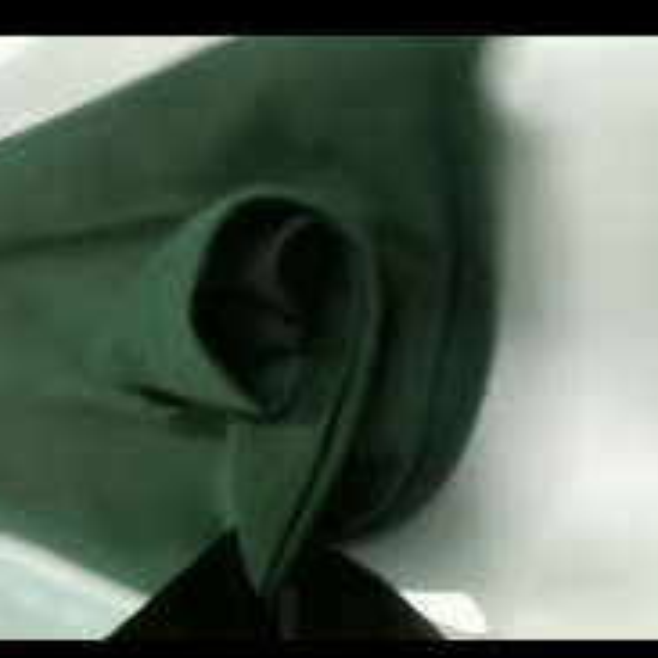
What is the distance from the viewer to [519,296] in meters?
0.174

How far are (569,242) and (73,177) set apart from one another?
14.4 cm

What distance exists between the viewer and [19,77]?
0.773ft

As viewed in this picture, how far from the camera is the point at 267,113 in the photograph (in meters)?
0.200

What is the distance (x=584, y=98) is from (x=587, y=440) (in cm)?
6.5

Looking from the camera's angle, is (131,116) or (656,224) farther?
(131,116)

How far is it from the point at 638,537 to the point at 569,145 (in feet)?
0.256

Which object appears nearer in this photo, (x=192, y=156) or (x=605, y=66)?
(x=605, y=66)

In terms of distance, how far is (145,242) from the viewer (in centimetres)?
23.0

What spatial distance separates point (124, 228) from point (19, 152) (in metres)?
0.043

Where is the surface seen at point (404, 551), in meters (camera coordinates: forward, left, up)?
(0.216, -0.020, -0.059)

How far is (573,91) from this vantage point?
14.8 cm

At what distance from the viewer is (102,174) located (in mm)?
230

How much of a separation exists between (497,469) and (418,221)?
59 mm

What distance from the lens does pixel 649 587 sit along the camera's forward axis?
171 millimetres

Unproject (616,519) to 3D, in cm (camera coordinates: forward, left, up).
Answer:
(17.0, -5.8, -3.9)

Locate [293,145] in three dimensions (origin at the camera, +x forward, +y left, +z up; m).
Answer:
(0.200, 0.009, 0.044)

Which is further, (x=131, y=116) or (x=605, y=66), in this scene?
(x=131, y=116)

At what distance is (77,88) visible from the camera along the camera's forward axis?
22.4cm

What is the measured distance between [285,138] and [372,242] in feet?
0.111

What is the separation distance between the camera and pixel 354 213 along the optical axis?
7.62 inches
